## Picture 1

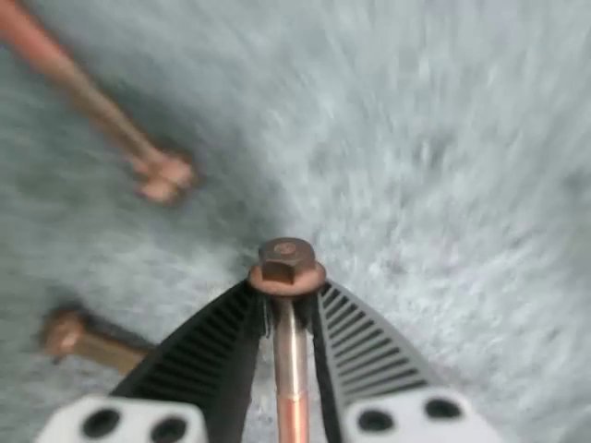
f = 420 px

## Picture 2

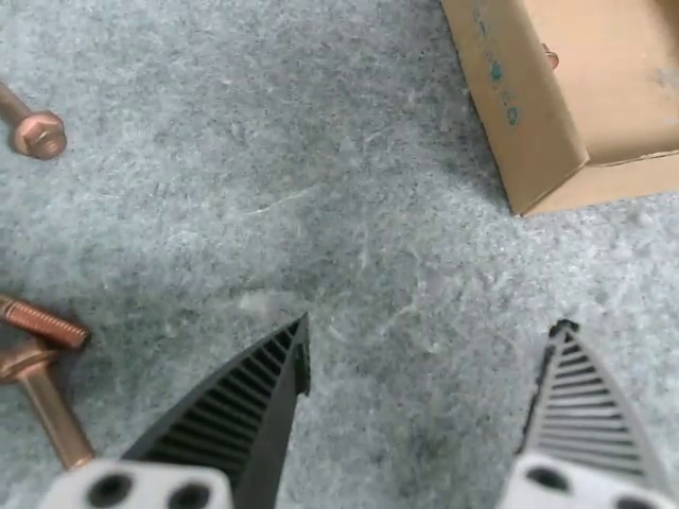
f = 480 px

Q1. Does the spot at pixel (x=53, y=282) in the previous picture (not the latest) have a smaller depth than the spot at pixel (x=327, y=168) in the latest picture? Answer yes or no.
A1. yes

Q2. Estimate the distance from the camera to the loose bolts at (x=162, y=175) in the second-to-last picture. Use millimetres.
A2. about 115 mm

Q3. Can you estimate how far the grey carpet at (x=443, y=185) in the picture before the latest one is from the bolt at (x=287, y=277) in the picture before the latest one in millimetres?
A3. about 55 mm

